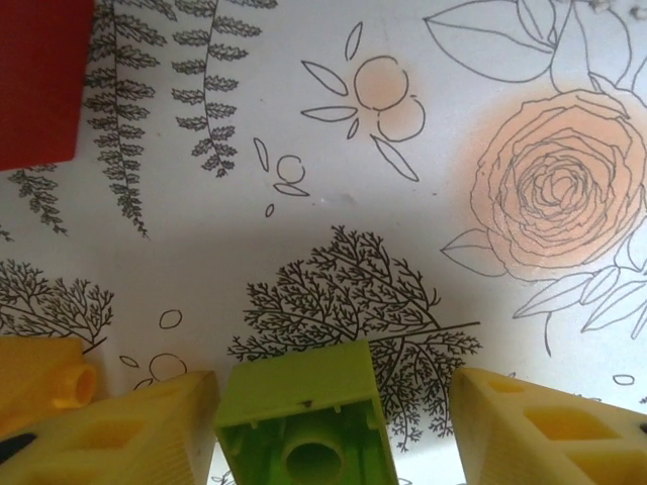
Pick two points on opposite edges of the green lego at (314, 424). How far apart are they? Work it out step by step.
Real size ≈ 3.2 cm
Edge pixels: (219, 441), (382, 412)
Size in the image = sqrt((382 - 219)^2 + (441 - 412)^2) = 166 px
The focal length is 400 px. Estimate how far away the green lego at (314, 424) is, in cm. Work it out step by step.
Depth = focal length * real size / size in the image = 400 * 3.2 / 166 = 7.7 cm
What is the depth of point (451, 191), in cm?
8.3
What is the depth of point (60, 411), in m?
0.087
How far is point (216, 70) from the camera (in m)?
0.076
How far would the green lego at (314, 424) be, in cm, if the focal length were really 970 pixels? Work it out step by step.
Depth = focal length * real size / size in the image = 970 * 3.2 / 166 = 18.7 cm
